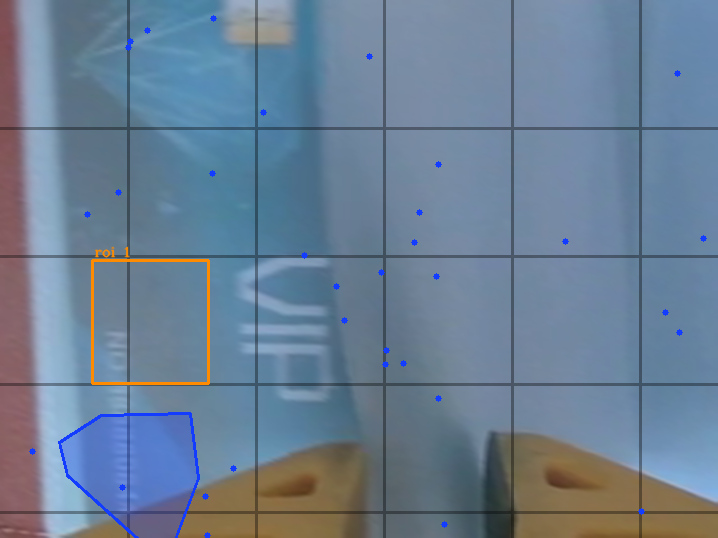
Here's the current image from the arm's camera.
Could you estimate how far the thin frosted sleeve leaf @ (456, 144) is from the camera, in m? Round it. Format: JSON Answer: {"value_m": 0.10}
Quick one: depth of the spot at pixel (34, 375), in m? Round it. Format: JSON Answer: {"value_m": 0.14}
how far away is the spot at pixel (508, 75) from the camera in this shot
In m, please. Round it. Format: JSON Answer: {"value_m": 0.11}
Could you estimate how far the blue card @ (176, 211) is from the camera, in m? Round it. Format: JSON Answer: {"value_m": 0.12}
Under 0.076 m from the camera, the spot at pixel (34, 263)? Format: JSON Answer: {"value": false}
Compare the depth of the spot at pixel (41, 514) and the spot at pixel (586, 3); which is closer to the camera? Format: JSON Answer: {"value": "spot at pixel (586, 3)"}
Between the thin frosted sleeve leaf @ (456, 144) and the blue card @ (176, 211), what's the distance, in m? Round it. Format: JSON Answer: {"value_m": 0.04}
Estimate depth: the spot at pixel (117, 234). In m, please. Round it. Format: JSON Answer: {"value_m": 0.12}
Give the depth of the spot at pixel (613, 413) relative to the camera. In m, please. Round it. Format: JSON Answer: {"value_m": 0.12}
